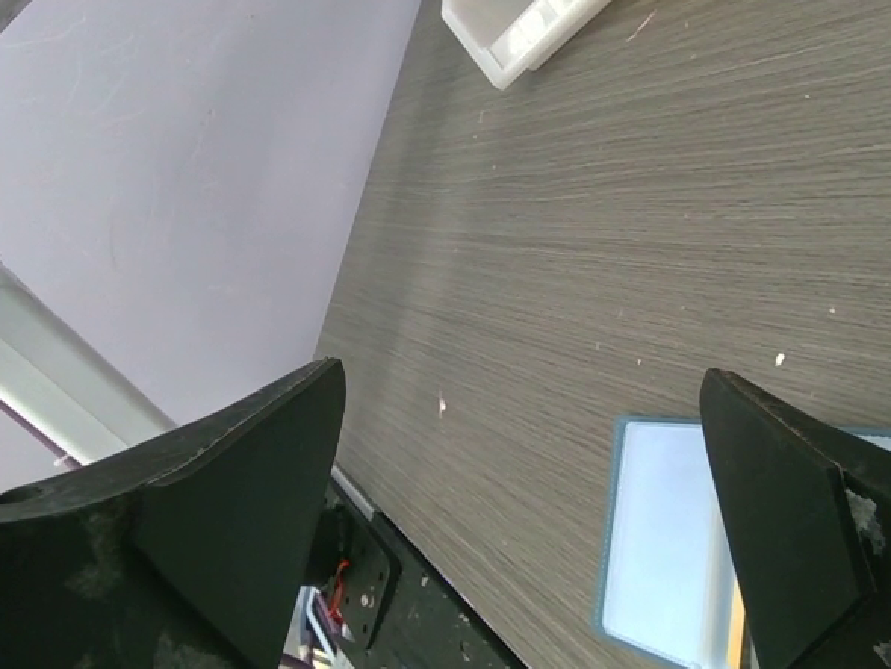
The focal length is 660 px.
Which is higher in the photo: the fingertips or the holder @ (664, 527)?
the fingertips
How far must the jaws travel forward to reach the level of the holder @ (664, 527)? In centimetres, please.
2.5
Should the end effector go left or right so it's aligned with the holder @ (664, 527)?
right
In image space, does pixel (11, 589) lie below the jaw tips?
yes
